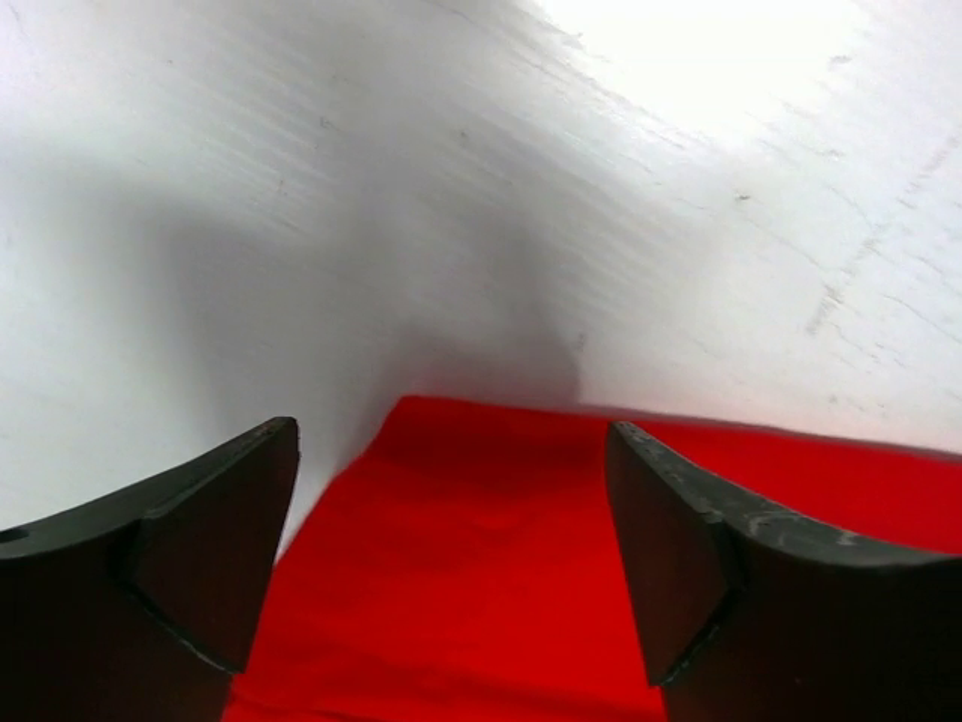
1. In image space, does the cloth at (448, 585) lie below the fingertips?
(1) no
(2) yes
2
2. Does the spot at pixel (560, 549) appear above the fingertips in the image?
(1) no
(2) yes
1
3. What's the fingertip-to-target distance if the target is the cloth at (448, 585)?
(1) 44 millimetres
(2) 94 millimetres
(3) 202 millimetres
2
